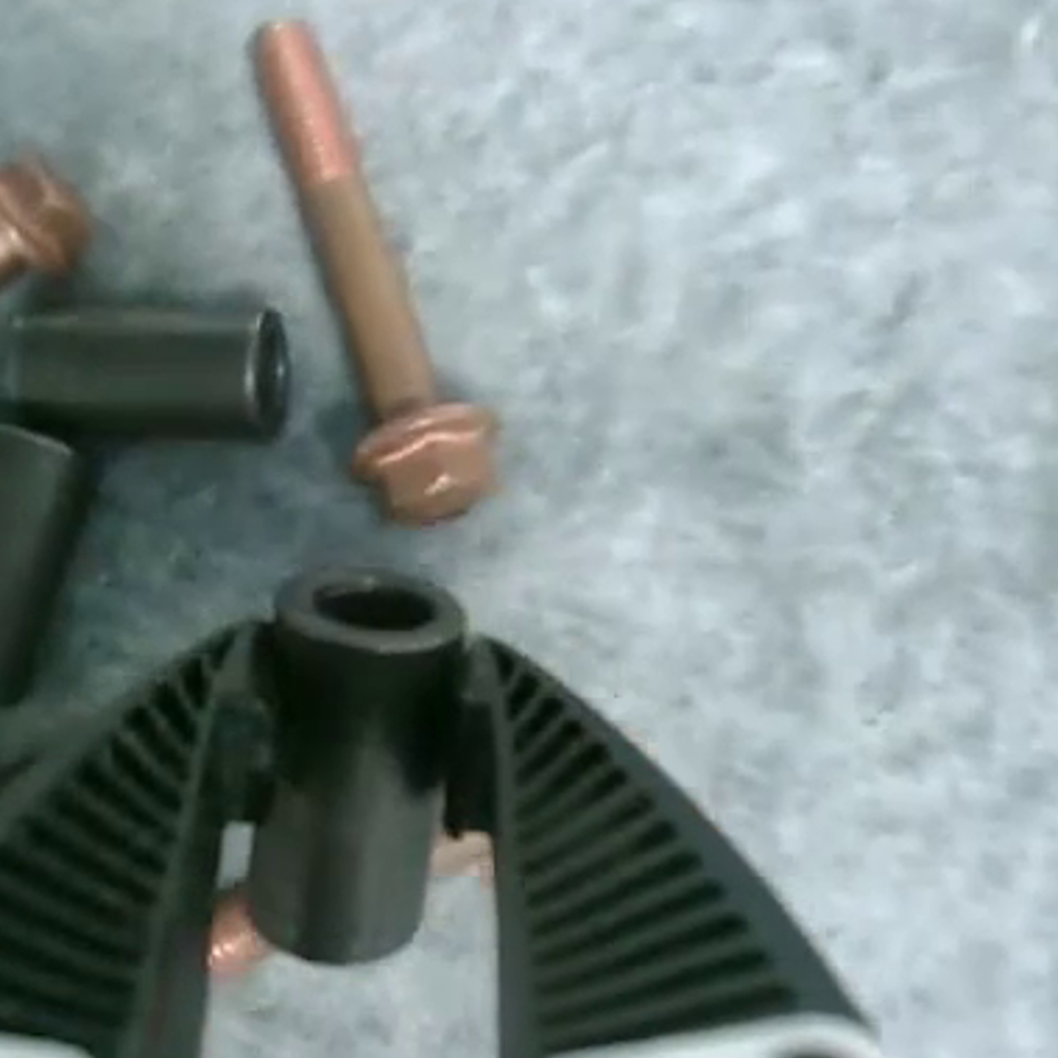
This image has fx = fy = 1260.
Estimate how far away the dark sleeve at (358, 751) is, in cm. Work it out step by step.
Physical size ≈ 3.9 cm
Edge pixels: (343, 965), (372, 572)
Size in the image = √((372 − 343)² + (965 − 572)²) = 394 px
Distance from the camera = focal length × physical size / size in the image = 1260 × 3.9 / 394 = 12.5 cm
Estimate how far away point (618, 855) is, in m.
0.10
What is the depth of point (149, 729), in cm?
10.9
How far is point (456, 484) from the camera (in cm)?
15.8
